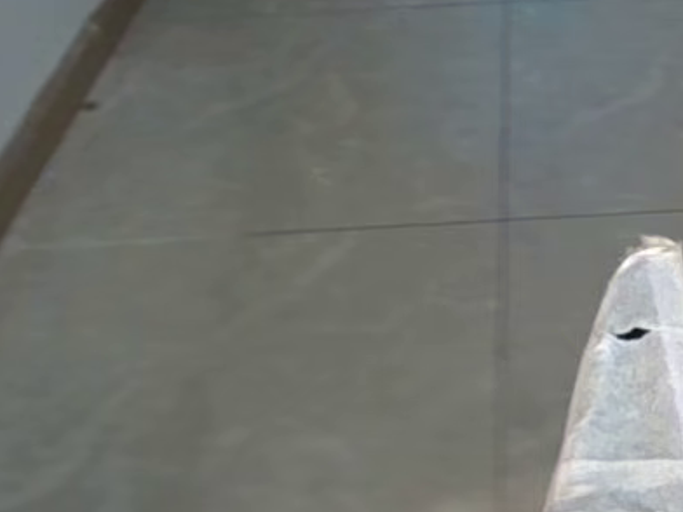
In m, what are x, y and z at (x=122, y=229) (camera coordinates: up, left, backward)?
(0.029, 0.252, -1.460)

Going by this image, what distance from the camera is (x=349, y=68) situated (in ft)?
5.678

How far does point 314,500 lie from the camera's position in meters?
1.049

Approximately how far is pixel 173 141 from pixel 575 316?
2.190 feet

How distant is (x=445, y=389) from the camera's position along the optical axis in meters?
1.141

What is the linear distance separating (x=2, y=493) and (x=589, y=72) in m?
0.962

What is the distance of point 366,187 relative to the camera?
146.6 centimetres

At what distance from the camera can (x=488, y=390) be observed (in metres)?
1.125

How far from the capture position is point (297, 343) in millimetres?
1235

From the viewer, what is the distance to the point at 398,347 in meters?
1.203

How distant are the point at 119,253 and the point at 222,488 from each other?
42.5 centimetres

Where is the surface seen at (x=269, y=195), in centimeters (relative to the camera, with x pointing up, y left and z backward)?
(7.2, 8.3, -148.1)

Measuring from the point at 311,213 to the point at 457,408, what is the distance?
0.402m

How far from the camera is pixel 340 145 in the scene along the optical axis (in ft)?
5.102

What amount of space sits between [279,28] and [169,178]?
1.418ft

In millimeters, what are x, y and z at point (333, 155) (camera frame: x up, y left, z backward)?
(128, 4, -1532)

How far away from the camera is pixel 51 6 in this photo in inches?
66.63
